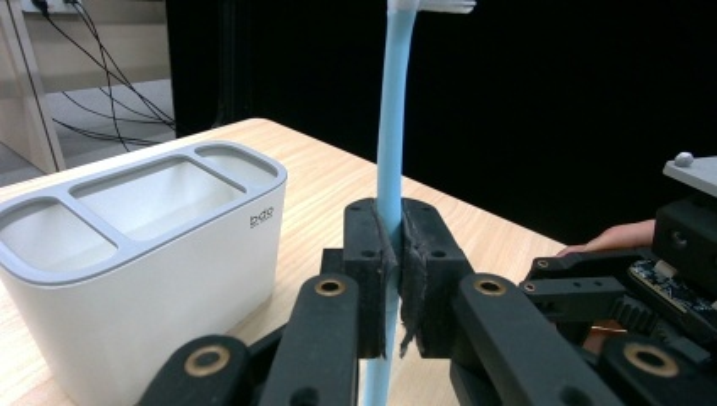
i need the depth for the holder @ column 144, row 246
Close to 16.8 centimeters.
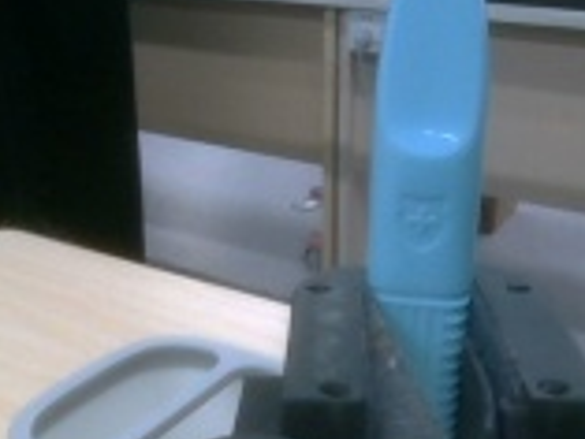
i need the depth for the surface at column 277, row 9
Close to 163.2 centimeters.
